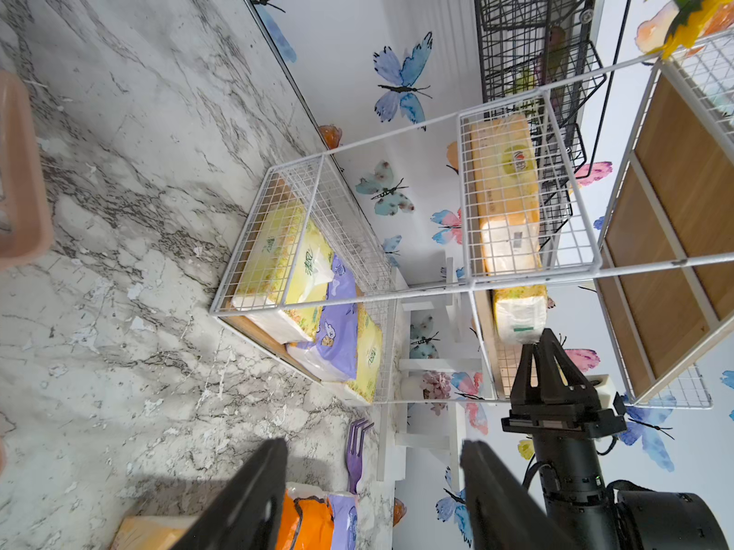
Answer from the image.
Between the spot at pixel 99,334 and the spot at pixel 206,274, the one closer to the camera is the spot at pixel 99,334.
The camera is separated from the spot at pixel 197,217 by 0.293m.
Measured from the camera, the farther of the spot at pixel 339,418 and the spot at pixel 698,213 is the spot at pixel 339,418.
Between the spot at pixel 17,211 and the spot at pixel 453,229, the object deeper in the scene is the spot at pixel 453,229.
